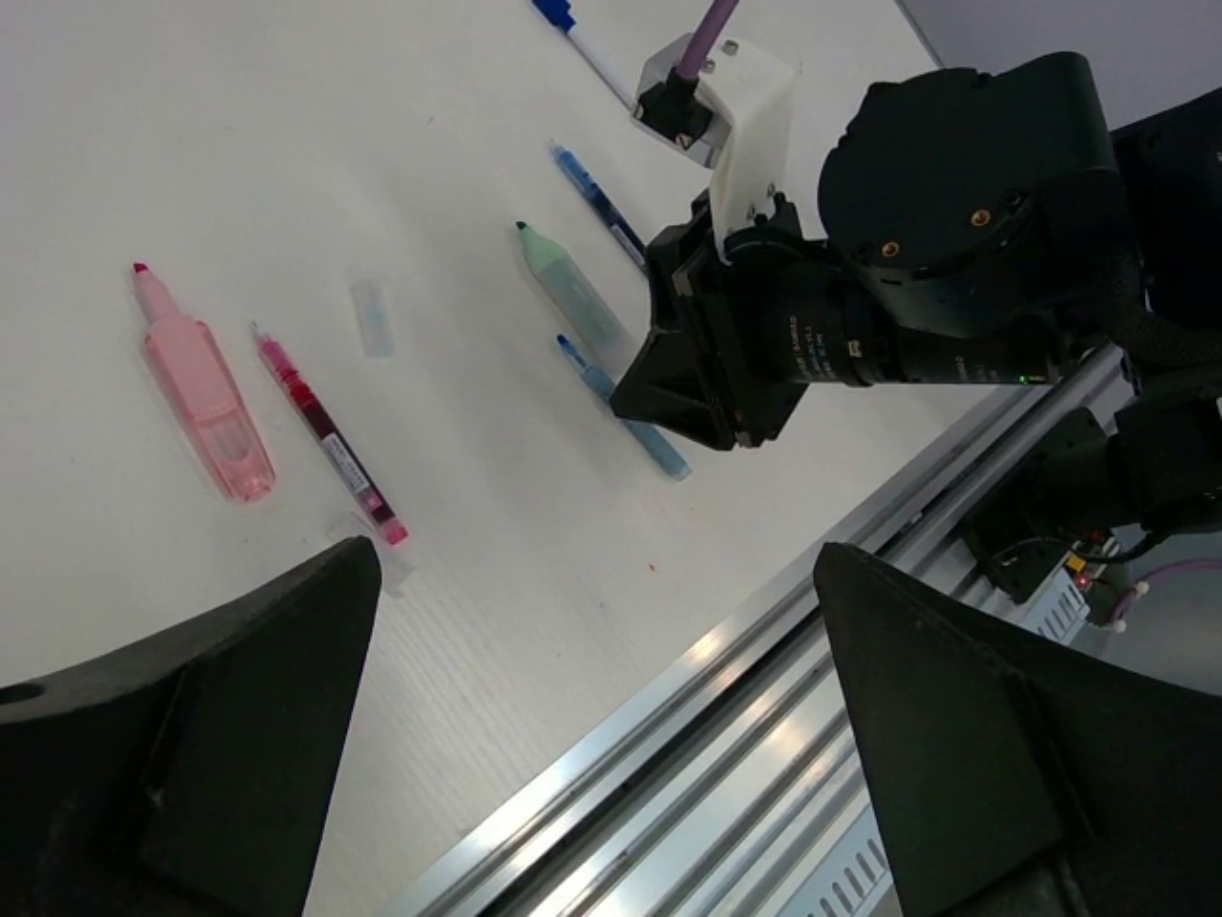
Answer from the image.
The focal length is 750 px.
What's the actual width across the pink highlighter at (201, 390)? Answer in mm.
27 millimetres.
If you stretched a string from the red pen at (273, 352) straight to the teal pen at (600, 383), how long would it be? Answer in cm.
16.6 centimetres.
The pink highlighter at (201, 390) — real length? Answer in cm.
11.8 centimetres.
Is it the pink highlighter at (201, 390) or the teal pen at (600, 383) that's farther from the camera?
The teal pen.
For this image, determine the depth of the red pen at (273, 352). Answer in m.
0.343 metres.
